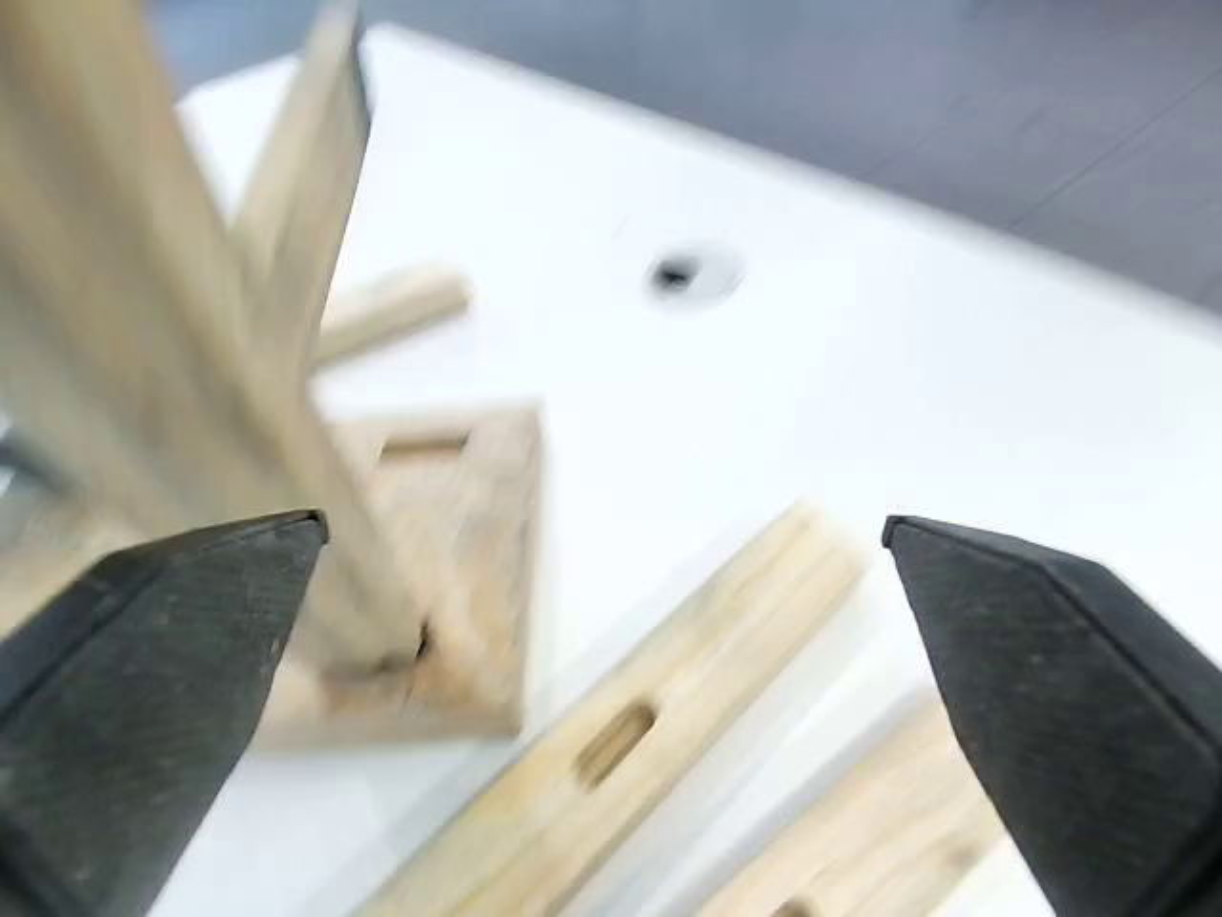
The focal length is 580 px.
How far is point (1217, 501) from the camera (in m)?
0.238
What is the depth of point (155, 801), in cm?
6.2
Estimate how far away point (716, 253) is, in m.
0.387
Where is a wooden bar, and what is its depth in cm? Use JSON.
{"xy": [655, 707], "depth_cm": 18.8}
